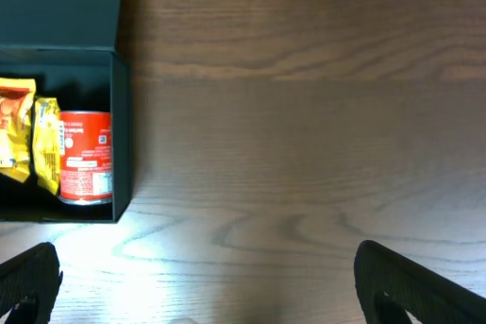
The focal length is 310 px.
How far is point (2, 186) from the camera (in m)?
0.397
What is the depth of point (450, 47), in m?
0.400
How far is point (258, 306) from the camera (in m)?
0.435
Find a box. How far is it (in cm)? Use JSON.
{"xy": [7, 30], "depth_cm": 29.8}
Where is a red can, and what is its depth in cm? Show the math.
Location: (86, 153)
Edge pixels: (86, 111), (86, 203)
Size in pixels = 203 - 111 = 92 px
Physical size: about 10.0 cm
Distance from the camera = focal length * physical size / size in pixels = 310 * 10.0 / 92 = 33.7 cm
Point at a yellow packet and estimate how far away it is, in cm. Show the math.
Location: (48, 135)
Edge pixels: (48, 97), (48, 190)
Size in pixels = 190 - 97 = 93 px
Physical size: about 11.0 cm
Distance from the camera = focal length * physical size / size in pixels = 310 * 11.0 / 93 = 36.7 cm
